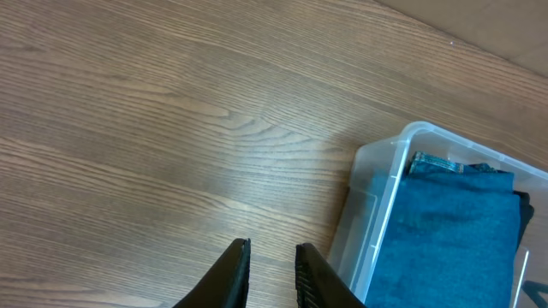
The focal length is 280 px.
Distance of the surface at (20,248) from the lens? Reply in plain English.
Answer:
Along the camera's viewing axis, the surface at (20,248) is 35.1cm out.
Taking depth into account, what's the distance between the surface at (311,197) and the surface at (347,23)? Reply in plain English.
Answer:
Measured point to point, the surface at (311,197) and the surface at (347,23) are 28.8cm apart.
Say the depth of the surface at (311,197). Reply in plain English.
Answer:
The camera is separated from the surface at (311,197) by 43.2cm.
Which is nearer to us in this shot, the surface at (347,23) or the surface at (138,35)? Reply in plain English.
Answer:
Of the surface at (347,23) and the surface at (138,35), the shallower in depth is the surface at (138,35).
